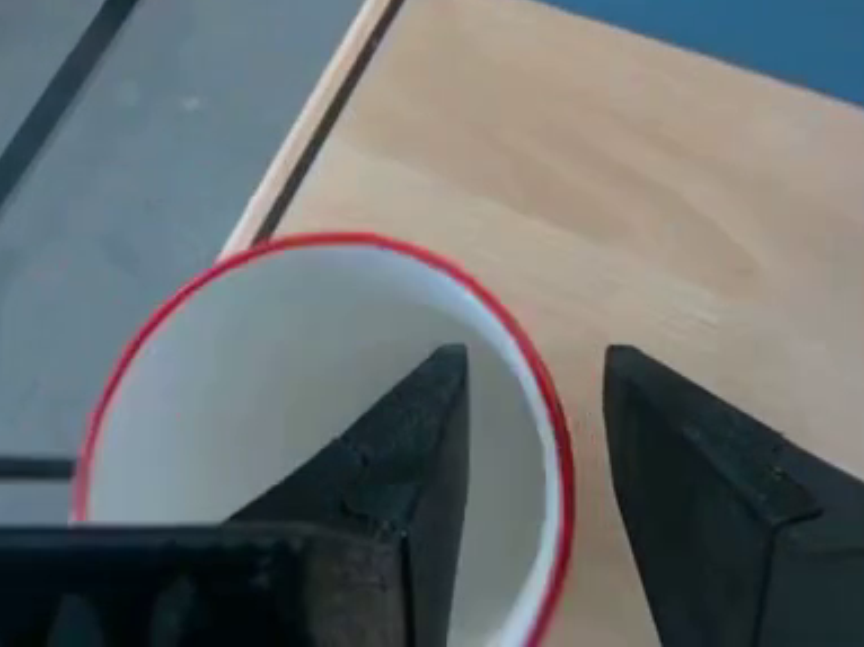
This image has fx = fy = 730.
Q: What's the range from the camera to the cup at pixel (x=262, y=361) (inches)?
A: 5.5 in
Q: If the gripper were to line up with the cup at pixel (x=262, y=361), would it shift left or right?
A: Left
